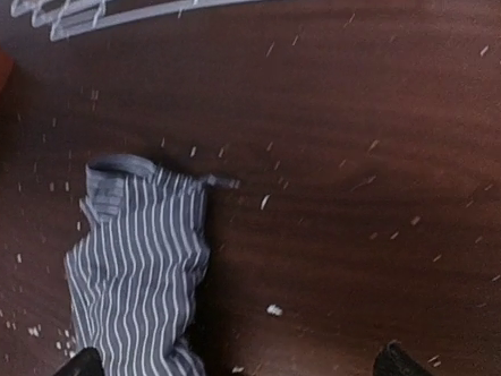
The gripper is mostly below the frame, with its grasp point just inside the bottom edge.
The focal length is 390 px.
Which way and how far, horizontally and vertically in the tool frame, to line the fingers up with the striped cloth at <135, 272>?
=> 6.2 cm left, 6.5 cm down
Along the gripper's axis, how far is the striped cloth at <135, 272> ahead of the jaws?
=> 12.0 cm
